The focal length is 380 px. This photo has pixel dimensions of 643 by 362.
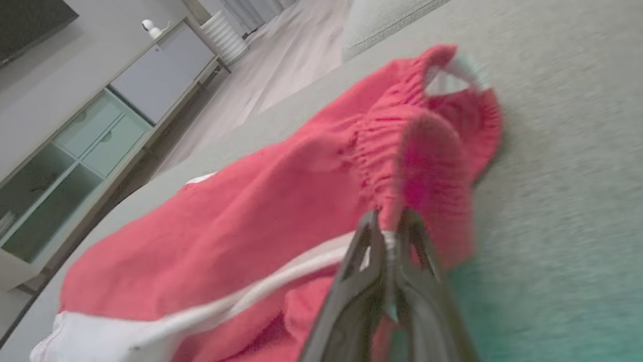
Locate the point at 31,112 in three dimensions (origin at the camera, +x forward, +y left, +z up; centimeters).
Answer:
(224.3, 152.4, 36.0)

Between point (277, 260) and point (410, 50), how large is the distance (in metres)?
0.200

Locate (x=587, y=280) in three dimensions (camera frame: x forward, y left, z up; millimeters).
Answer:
(98, -77, -29)

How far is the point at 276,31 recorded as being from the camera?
3187mm

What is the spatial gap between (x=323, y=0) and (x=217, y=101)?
1.113 metres

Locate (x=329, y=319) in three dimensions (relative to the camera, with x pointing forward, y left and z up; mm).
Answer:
(71, -1, -26)

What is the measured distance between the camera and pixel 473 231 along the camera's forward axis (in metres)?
0.132

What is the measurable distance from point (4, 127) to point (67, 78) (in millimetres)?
480

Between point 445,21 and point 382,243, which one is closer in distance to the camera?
point 382,243

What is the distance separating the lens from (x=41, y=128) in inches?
88.88

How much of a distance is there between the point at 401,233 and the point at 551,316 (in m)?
0.054

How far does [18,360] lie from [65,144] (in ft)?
6.399

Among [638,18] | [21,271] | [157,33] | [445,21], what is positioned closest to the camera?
[638,18]

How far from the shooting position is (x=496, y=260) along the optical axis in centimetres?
12.0

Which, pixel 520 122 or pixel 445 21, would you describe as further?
pixel 445 21

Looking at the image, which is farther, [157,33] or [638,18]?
[157,33]

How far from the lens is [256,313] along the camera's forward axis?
0.145 metres

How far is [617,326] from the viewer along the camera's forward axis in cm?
8.7

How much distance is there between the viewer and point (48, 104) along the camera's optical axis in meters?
2.322

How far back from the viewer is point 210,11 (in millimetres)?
3482

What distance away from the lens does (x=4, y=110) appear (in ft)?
7.069

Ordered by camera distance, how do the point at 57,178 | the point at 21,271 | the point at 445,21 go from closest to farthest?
the point at 445,21 < the point at 21,271 < the point at 57,178

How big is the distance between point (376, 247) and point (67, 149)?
7.668ft
